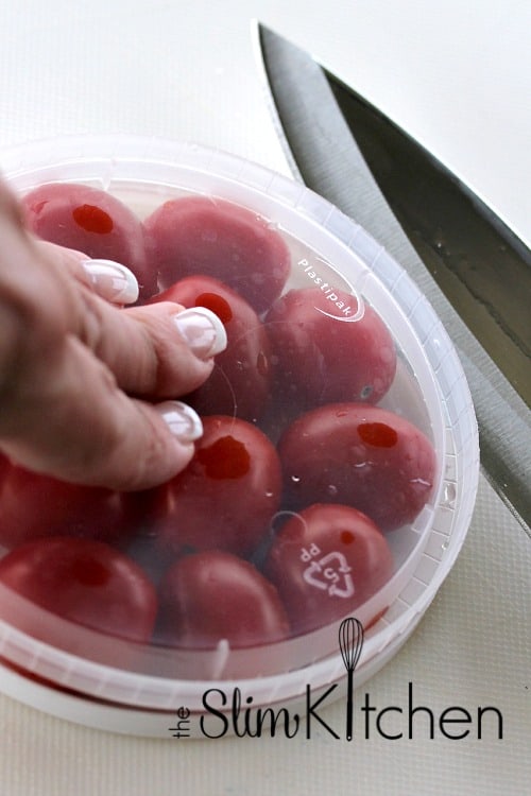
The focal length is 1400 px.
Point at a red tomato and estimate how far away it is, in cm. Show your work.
Location: (359, 462)
Endpoints: (279, 442), (433, 481)
Span in the image = √((433 - 279)² + (481 - 442)²) = 159 px
Actual span ≈ 3.3 cm
Distance from the camera = focal length · actual span / span in the image = 1400 · 3.3 / 159 = 29.1 cm
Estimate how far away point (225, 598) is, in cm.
26.9
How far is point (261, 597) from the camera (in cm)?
27.2
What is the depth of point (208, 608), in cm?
26.9
